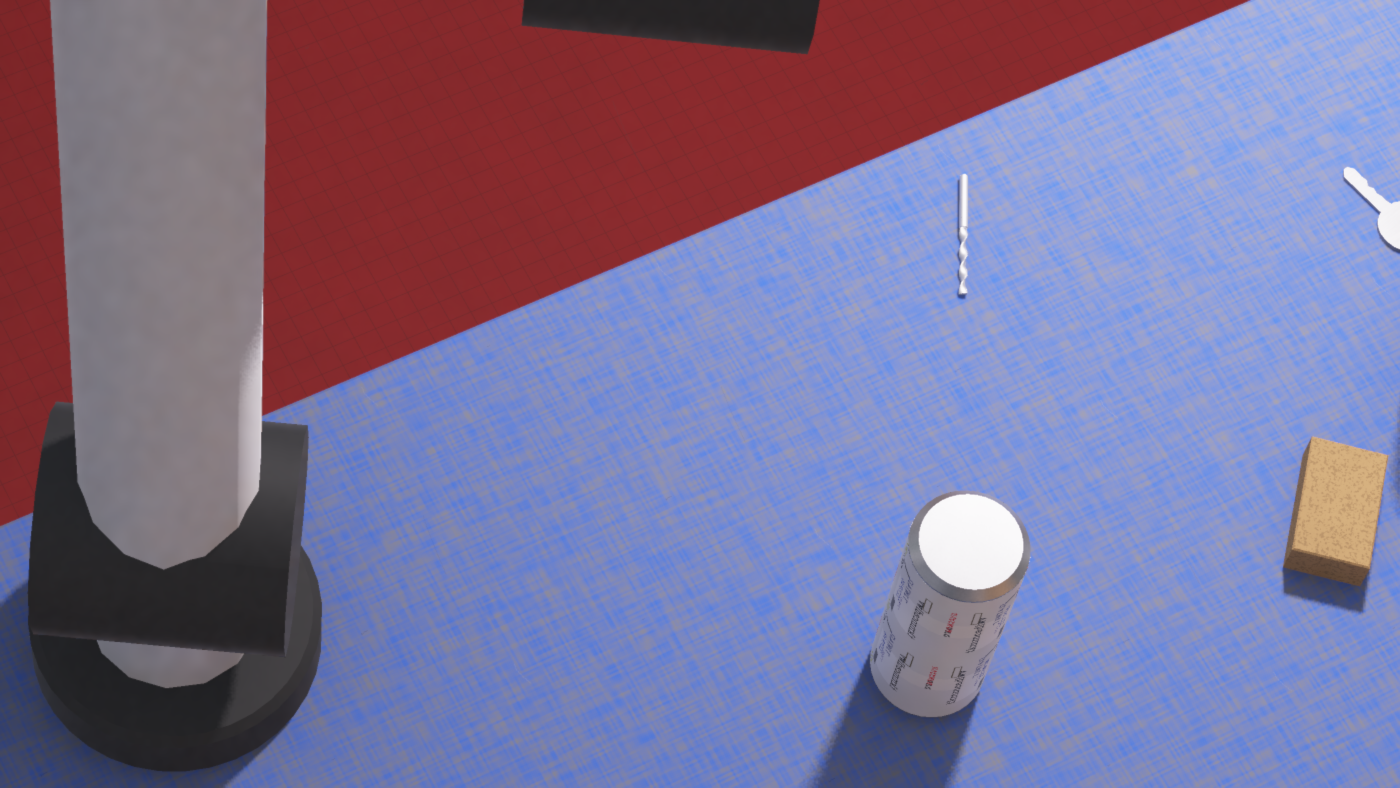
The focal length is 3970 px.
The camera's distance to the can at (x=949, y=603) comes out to 1.70 m.
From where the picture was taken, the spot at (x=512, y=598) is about 1.81 m away.
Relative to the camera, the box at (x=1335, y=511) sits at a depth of 1.85 m.
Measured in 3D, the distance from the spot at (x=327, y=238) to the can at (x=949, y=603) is 1.11 m.
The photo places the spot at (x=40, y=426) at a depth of 2.64 m.
